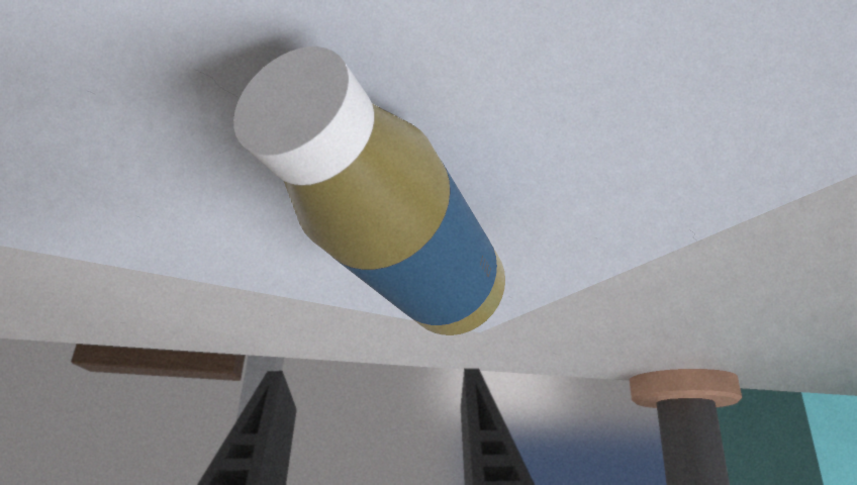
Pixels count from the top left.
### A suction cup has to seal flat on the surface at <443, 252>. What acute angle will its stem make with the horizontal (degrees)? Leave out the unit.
40

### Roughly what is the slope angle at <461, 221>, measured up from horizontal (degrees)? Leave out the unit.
81

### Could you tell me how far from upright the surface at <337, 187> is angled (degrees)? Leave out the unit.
64

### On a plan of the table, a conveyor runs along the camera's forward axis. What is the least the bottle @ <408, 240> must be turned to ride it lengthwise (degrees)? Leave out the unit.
21

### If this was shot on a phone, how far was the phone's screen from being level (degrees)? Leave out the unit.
65

